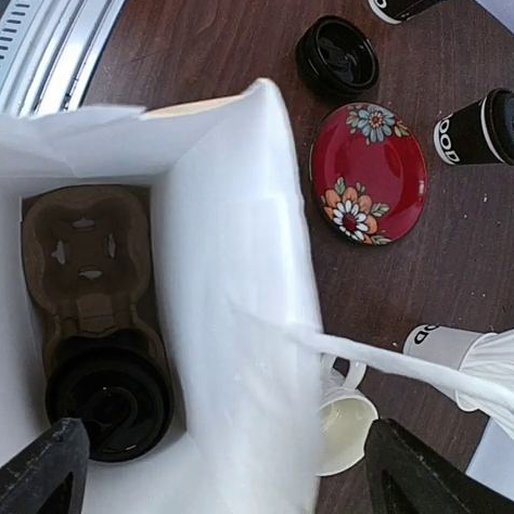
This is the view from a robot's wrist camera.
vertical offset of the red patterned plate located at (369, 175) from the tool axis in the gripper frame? Up: 0.012 meters
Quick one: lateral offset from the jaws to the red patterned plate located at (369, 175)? Right: 0.161 meters
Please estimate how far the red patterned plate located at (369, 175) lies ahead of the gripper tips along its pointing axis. 0.319 meters
